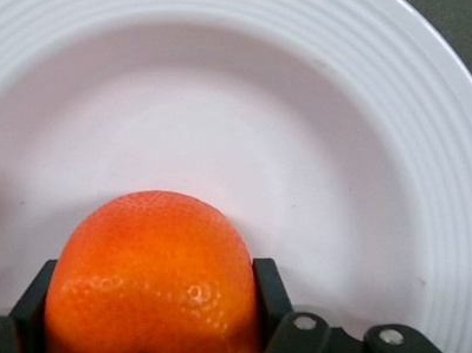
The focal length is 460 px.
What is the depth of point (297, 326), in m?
0.112
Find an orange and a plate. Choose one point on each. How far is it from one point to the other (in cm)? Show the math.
Orange: at (152, 311), depth ≈ 11.6 cm
Plate: at (212, 59), depth ≈ 16.1 cm
Gap in the image plane ≈ 7.2 cm
Depth gap = 16.1 − 11.6 = 4.5 cm
Straight-line distance = √(gap in the image plane² + depth gap²) = √(7.2² + 4.5²) = 8.5 cm
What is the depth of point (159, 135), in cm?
16.9
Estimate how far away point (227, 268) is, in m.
0.127
